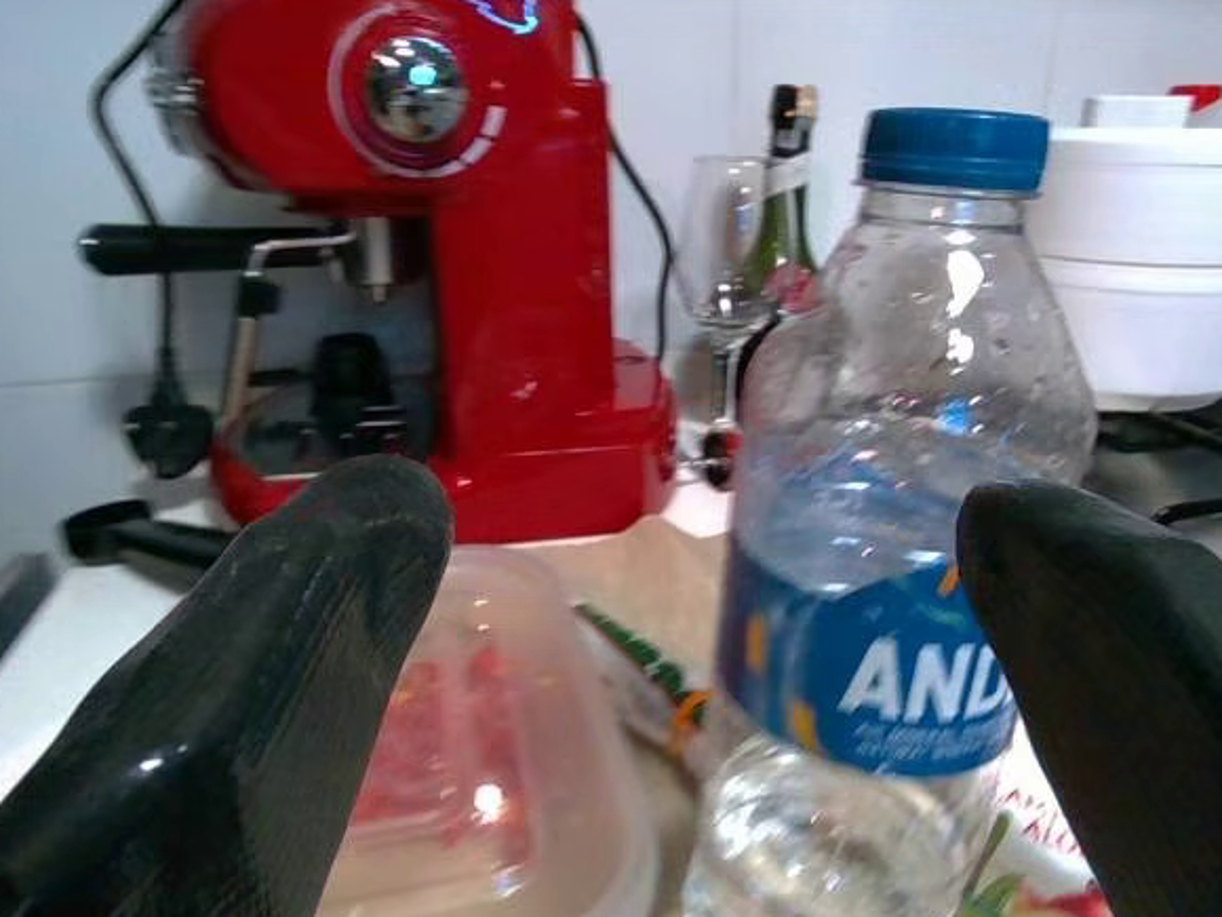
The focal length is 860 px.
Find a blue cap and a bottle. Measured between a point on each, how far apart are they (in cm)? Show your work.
Blue cap: pixel (970, 148), depth: about 13.7 cm
Bottle: pixel (928, 384), depth: about 14.4 cm
Gap across the image: about 3.8 cm
Depth gap = 14.4 - 13.7 = 0.7 cm
Distance = sqrt(gap across the image^2 + depth gap^2) = sqrt(3.8^2 + 0.7^2) = 3.9 cm
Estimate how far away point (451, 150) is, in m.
0.408
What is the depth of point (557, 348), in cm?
46.4
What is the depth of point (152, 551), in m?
0.427
